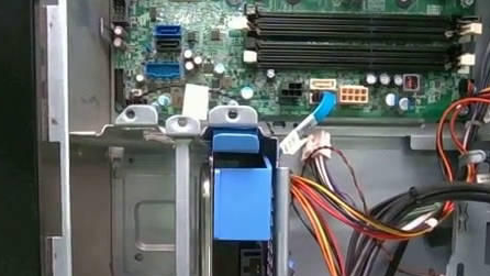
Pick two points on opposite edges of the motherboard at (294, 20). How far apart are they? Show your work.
Actual span ≈ 23.5 cm
Edges: (111, 20), (474, 20)
Apparent span = 474 − 111 = 363 px
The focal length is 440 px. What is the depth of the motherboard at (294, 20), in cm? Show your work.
Distance from the camera = focal length × actual span ÷ apparent span = 440 × 23.5 ÷ 363 = 28.5 cm
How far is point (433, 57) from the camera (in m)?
0.29
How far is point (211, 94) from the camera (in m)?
0.29
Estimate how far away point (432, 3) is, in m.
0.29
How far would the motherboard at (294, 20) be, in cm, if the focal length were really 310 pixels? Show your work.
Distance from the camera = focal length × actual span ÷ apparent span = 310 × 23.5 ÷ 363 = 20.1 cm
